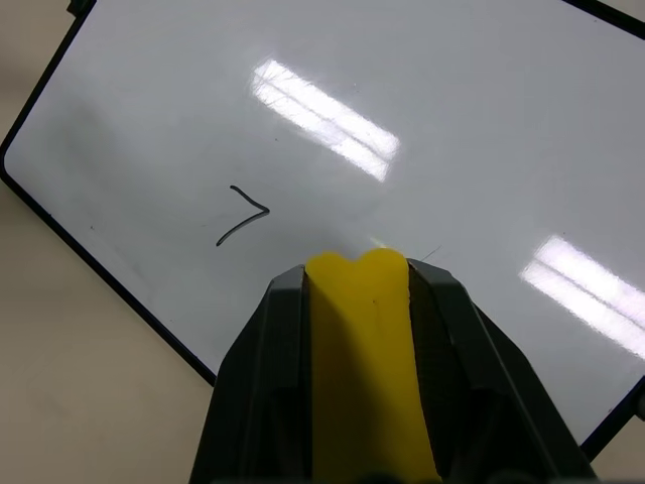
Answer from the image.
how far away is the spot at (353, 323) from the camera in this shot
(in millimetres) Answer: 87 millimetres.
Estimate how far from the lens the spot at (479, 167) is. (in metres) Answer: 0.146 metres.
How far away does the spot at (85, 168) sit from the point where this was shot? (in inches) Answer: 7.8 inches.
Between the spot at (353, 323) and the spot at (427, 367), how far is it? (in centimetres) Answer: 1.8 centimetres.
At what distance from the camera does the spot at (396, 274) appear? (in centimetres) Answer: 9.4 centimetres.
